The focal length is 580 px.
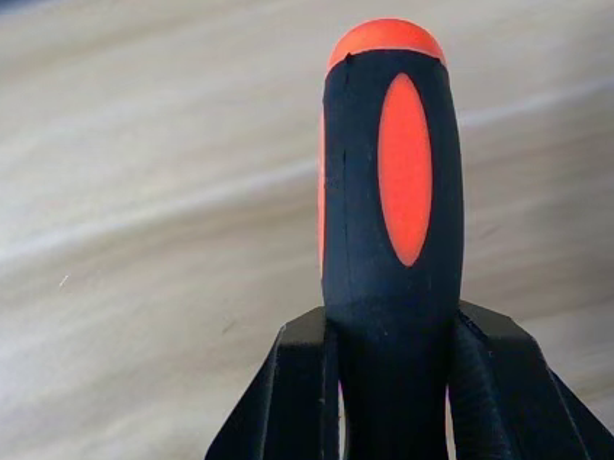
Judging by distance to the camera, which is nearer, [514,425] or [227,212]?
[514,425]

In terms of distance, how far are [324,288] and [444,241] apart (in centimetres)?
2.0

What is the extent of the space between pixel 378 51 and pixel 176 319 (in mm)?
101

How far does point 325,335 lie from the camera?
8.3 centimetres

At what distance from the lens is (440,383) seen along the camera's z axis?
8.5 cm

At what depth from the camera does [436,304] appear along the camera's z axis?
8.5 cm

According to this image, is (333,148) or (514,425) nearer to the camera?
(514,425)

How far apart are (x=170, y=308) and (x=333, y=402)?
10.2 cm

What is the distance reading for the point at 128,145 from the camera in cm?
19.0

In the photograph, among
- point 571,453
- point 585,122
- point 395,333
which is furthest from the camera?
point 585,122

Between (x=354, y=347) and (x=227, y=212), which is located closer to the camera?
(x=354, y=347)

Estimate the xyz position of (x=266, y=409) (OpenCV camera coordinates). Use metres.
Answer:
(-0.005, 0.022, 0.069)

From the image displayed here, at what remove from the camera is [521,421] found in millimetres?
64

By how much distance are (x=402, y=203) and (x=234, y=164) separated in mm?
100

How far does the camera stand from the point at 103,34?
20.9 cm

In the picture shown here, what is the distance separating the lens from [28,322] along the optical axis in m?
0.174

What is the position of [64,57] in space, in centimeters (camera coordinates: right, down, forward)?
(-8.5, -6.1, 20.9)

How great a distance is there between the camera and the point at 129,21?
20.8 cm

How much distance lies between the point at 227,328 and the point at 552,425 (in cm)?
10.8

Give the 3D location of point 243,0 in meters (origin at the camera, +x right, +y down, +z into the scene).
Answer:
(-0.022, -0.078, 0.200)

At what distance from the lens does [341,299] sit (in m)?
0.088

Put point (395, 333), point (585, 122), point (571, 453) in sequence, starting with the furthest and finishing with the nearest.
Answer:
1. point (585, 122)
2. point (395, 333)
3. point (571, 453)
